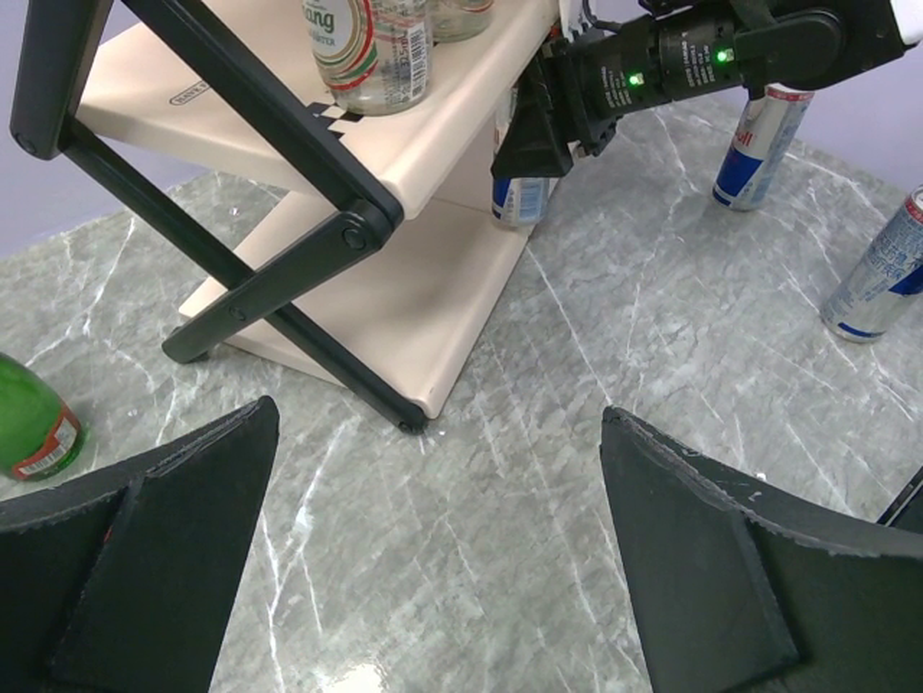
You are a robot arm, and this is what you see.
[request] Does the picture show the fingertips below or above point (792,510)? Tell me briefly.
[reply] The fingertips appear above point (792,510) in the picture.
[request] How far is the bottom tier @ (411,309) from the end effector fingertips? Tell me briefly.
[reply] Roughly 13.8 in.
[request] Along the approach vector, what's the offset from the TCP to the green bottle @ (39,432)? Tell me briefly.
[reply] Estimated 4.9 in.
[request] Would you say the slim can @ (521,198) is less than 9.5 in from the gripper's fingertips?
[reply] No
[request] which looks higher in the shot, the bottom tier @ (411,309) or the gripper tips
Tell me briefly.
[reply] In the shot, the bottom tier @ (411,309) appears higher than the gripper tips.
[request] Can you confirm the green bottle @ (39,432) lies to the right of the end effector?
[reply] No
